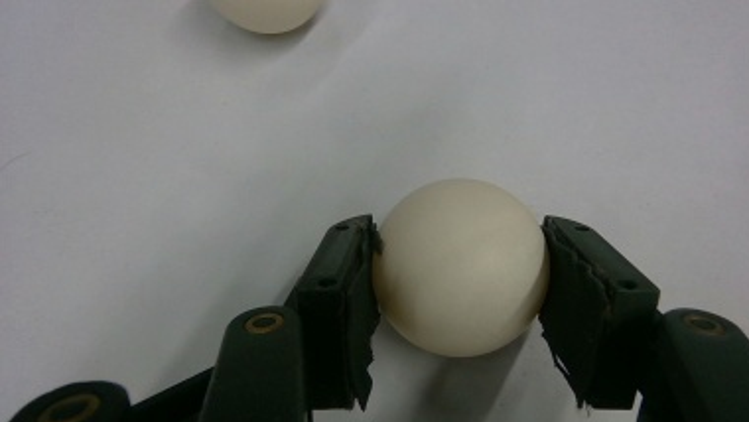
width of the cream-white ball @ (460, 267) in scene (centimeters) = 3.2
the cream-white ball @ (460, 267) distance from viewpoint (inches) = 2.8
